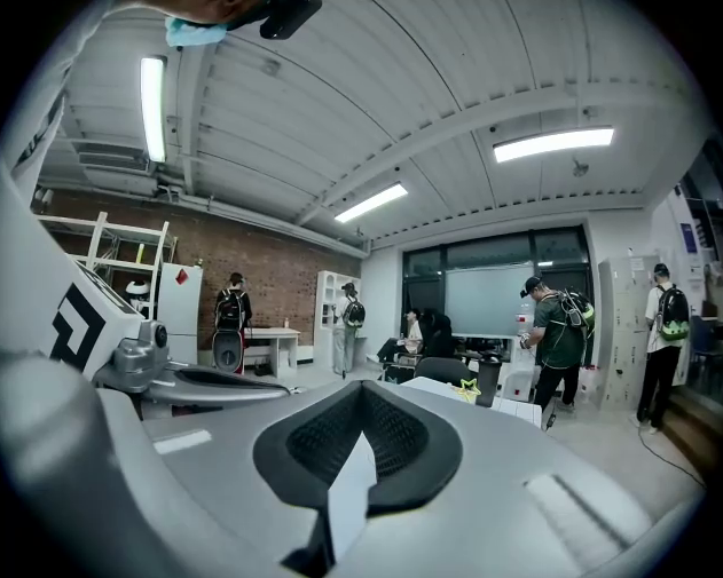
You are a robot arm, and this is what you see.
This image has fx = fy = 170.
Tell me whether point (280, 181) is closer to the camera than the cup at (488, 381).

nope

Could you estimate how far point (433, 189) is from the camera (metres)?

2.23 m

At what distance from the camera does point (277, 276) appear (metres)?

3.07 m

From where this photo was taken, how far away is point (371, 254) (metres)?

4.31 m

What distance separates point (268, 210) from the camera (metres)?

2.92 m

What is the depth value of point (477, 232) (metres)?

2.68 m

